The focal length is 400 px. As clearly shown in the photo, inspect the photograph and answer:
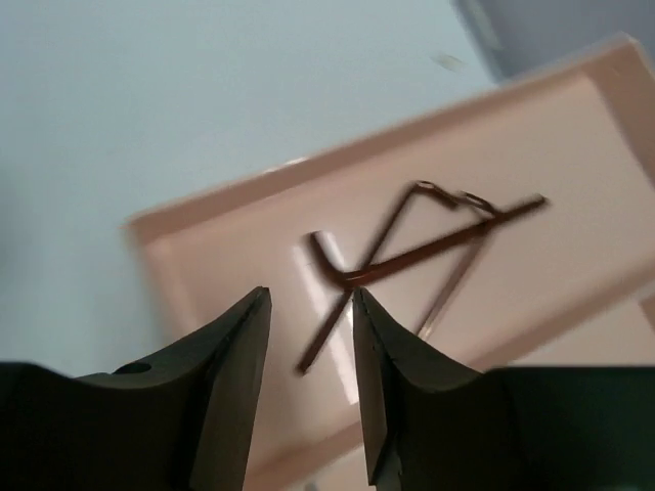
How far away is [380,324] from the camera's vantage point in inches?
4.18

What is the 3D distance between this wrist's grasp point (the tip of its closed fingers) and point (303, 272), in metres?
0.12

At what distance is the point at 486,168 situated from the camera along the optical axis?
0.30 metres

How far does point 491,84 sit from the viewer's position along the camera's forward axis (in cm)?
54.6

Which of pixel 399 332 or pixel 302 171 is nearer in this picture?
pixel 399 332

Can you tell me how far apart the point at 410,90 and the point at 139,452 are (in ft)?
1.79

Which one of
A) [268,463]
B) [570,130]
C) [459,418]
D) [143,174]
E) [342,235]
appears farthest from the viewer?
[143,174]

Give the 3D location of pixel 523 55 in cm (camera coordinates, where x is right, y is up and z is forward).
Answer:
(26.0, 26.1, 52.7)

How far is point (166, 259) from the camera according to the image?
0.24 metres

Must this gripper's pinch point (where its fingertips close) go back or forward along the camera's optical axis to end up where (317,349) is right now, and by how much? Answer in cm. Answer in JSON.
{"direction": "forward", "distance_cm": 10.6}

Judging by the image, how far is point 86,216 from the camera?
0.44 m

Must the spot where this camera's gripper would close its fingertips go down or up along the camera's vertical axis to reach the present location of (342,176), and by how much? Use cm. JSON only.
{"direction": "up", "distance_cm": 6.9}

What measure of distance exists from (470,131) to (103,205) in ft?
1.27

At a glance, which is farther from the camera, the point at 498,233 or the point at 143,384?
the point at 498,233

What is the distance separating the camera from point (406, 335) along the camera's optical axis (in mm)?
100

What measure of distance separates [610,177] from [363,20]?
0.38 m

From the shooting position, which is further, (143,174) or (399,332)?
(143,174)

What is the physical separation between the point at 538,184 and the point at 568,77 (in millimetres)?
86

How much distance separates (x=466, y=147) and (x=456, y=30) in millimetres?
356

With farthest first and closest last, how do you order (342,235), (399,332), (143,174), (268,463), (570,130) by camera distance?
(143,174) → (570,130) → (342,235) → (268,463) → (399,332)

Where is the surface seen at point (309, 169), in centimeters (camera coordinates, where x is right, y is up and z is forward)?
(-1.2, 5.4, 26.2)

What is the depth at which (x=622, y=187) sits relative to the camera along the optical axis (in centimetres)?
31.1

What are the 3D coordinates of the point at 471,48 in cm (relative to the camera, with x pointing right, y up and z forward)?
(20.0, 28.3, 55.2)

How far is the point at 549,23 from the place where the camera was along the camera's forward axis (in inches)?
18.75

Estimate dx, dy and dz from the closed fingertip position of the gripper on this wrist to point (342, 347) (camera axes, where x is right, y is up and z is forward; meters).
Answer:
(0.016, -0.045, 0.110)

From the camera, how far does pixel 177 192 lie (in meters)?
0.46

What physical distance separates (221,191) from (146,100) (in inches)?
12.32
